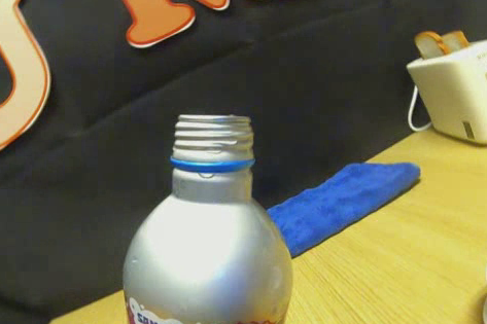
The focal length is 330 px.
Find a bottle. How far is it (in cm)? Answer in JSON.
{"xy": [207, 290], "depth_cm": 9.2}
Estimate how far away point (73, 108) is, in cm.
45.6
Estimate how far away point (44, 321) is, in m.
0.580
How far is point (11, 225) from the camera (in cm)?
51.1
